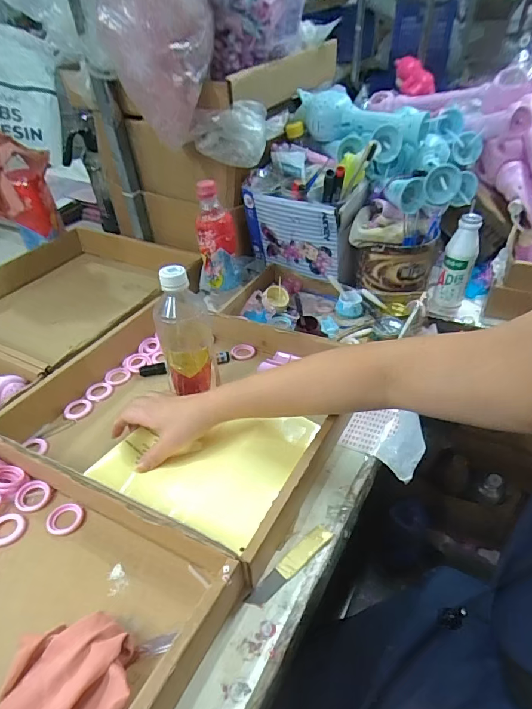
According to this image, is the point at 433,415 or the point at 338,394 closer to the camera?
the point at 433,415

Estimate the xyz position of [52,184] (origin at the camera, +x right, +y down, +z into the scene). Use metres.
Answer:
(-0.532, -0.408, 1.137)

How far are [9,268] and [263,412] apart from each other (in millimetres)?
664

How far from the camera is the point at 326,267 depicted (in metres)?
0.751

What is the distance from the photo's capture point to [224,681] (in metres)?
0.308

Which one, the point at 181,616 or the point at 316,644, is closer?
the point at 181,616

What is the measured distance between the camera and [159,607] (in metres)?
0.357

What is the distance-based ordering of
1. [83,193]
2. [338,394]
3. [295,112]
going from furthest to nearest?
1. [83,193]
2. [295,112]
3. [338,394]

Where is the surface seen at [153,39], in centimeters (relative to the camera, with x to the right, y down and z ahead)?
(-14.1, -39.0, 60.4)

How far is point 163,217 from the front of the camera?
0.865 m

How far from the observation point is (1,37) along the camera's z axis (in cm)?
156.8

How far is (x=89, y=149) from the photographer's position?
0.929 m

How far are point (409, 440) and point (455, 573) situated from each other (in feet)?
0.538

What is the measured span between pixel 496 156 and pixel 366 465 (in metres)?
0.644

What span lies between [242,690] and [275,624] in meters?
0.058

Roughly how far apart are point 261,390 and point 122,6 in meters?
0.510

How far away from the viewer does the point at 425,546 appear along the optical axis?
3.582 ft

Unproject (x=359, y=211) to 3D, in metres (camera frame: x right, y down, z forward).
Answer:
(0.154, -0.223, 0.723)

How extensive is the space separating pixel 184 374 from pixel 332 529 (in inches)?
10.10

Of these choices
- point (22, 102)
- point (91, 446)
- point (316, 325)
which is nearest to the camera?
point (91, 446)

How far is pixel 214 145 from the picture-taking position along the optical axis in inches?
27.28

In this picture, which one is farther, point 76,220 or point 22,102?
point 22,102

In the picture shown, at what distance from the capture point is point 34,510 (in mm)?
451
